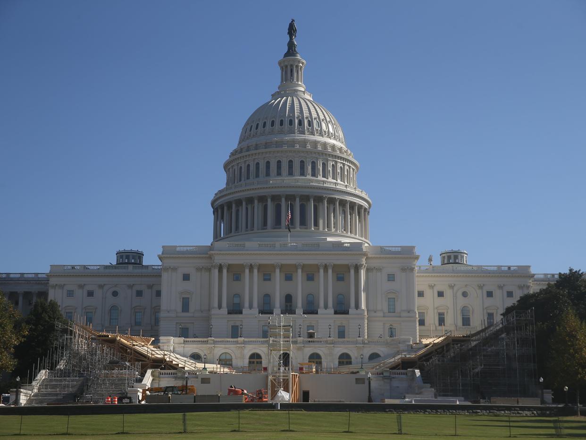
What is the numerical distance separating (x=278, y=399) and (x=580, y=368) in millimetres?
23352

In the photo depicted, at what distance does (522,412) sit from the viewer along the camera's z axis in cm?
6359

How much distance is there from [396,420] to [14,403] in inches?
1309

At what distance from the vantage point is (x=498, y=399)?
78.8 m

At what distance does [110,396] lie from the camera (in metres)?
76.3

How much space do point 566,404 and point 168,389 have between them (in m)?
31.4

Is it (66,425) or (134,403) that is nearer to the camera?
(66,425)

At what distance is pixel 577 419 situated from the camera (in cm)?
6222

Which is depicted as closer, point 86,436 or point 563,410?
point 86,436

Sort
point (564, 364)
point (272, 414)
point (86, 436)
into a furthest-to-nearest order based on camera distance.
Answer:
point (564, 364) → point (272, 414) → point (86, 436)

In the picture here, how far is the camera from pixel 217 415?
5981cm

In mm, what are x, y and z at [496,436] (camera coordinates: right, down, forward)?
(10876, 11582, 50938)

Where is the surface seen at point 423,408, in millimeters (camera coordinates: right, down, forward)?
(8883, 12756, 64688)

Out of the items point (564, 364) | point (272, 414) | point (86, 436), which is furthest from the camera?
point (564, 364)

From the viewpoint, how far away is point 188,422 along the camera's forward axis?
2226 inches

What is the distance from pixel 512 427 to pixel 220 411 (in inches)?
744

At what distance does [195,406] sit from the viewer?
63.1 metres

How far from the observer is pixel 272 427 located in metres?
54.0

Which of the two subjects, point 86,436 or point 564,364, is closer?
point 86,436

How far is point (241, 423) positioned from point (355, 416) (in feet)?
25.8

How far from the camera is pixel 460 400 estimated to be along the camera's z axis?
256 ft

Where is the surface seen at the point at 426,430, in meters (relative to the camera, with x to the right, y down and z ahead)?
(7.56, 11.90, 53.88)

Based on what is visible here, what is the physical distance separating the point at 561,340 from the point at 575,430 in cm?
2406
